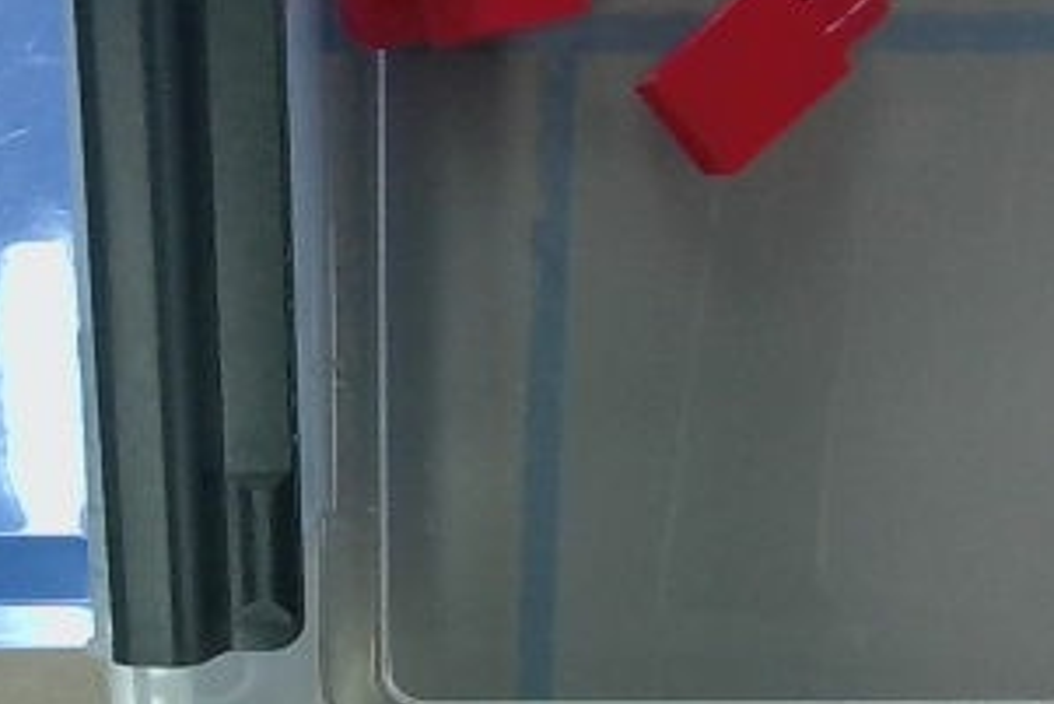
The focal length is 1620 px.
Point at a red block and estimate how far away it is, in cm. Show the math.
Pixel: (768, 57)
Edges: (733, 2), (817, 96)
Size in the image = √((817 - 733)² + (96 - 2)²) = 126 px
True size ≈ 2.9 cm
Depth = focal length × true size / size in the image = 1620 × 2.9 / 126 = 37.3 cm
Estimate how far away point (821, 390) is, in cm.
43.1
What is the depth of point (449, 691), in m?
0.46
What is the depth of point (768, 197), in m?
0.42
